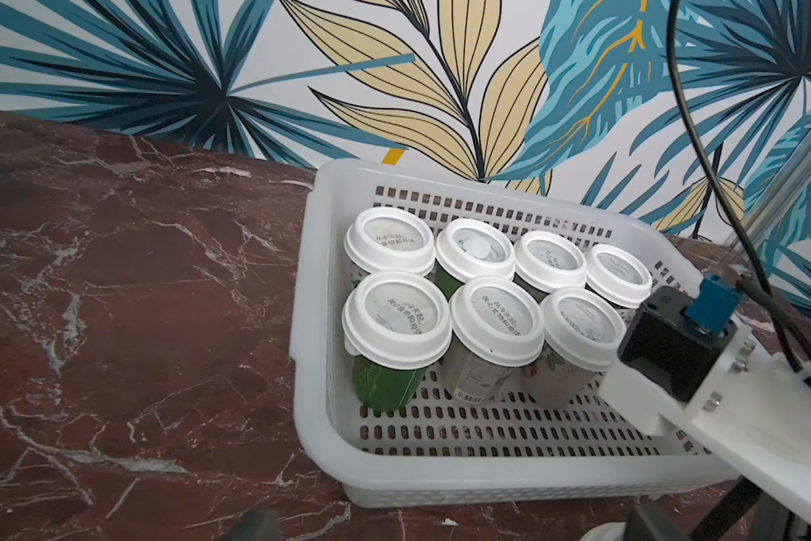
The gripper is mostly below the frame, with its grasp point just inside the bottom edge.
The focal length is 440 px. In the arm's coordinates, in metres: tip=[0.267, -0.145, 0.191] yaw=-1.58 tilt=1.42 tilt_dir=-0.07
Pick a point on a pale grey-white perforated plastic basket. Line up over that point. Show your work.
Pale grey-white perforated plastic basket: at (448, 461)
Where the gripper would land: below the image
Offset right in the image ≈ 0.027 m
Offset up in the image ≈ 0.066 m
Image right, in the arm's axes = (cos(yaw), sin(yaw)) = (cos(-1.58), sin(-1.58)) = (-0.009, -1.000)
Image up, in the arm's axes = (-sin(yaw), cos(yaw)) = (1.000, -0.009)
Move = offset right * image right + offset up * image up = 0.027 * (-0.009, -1.000) + 0.066 * (1.000, -0.009) = (0.066, -0.028) m
Goal = tip + move = (0.267, -0.145) + (0.066, -0.028) = (0.333, -0.173) m
Length of the move = sqrt(0.066^2 + (-0.028)^2) = 0.072 m
Lined up already (within 0.02 m)? 0.072 >= 0.02, so no
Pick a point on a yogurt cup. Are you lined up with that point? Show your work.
Yogurt cup: at (396, 314)
Where the gripper would land: below the image
Offset right in the image ≈ -0.001 m
Offset up in the image ≈ 0.176 m
Image right, in the arm's axes = (cos(yaw), sin(yaw)) = (cos(-1.58), sin(-1.58)) = (-0.009, -1.000)
Image up, in the arm's axes = (-sin(yaw), cos(yaw)) = (1.000, -0.009)
Move = offset right * image right + offset up * image up = -0.001 * (-0.009, -1.000) + 0.176 * (1.000, -0.009) = (0.176, -0.001) m
Goal = tip + move = (0.267, -0.145) + (0.176, -0.001) = (0.443, -0.146) m
Length of the move = sqrt(0.176^2 + (-0.001)^2) = 0.176 m
Lined up (within 0.02 m)? 0.176 >= 0.02, so no
